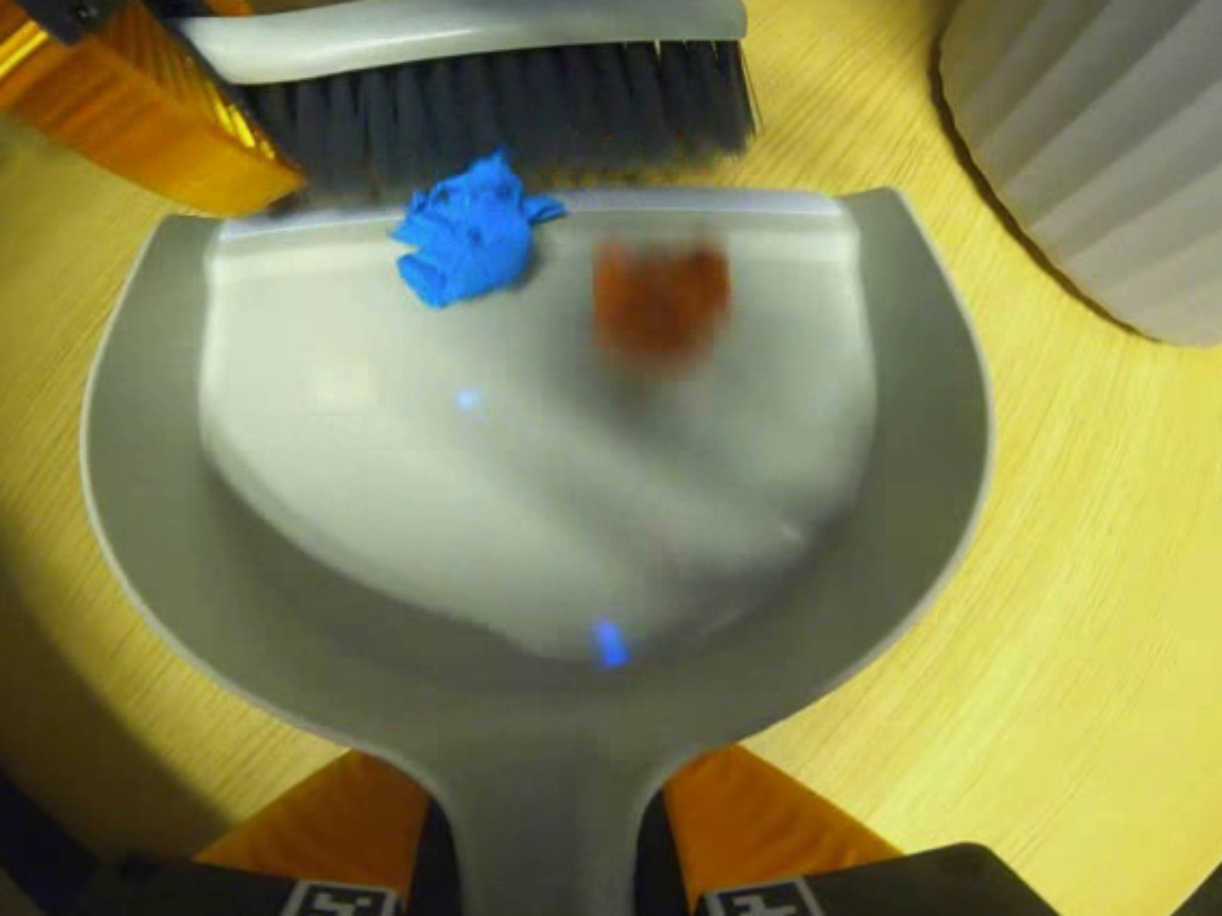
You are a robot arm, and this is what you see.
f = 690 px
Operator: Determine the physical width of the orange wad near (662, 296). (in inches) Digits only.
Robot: 1.5
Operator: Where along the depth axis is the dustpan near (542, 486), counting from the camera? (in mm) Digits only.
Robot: 174
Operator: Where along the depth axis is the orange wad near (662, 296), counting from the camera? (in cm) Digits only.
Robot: 18.4
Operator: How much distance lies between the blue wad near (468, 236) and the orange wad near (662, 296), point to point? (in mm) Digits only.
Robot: 56
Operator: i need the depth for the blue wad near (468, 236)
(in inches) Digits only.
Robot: 6.9
